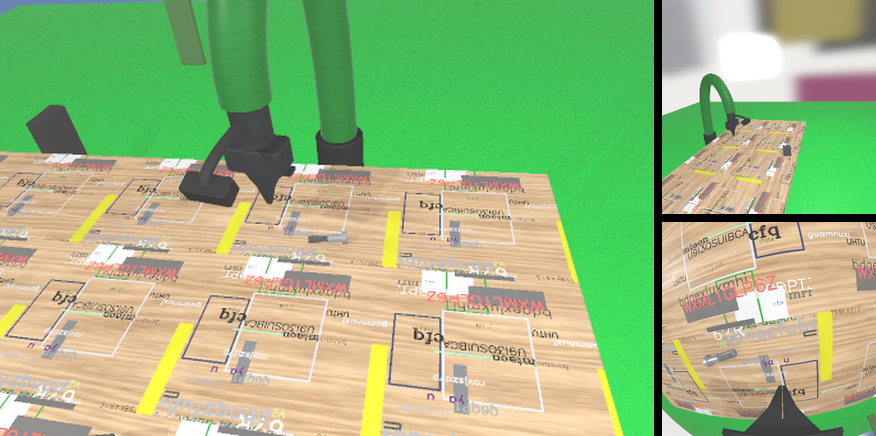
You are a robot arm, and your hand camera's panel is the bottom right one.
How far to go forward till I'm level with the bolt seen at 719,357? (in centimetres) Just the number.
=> 3.5
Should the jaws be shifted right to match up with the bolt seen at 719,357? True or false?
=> false
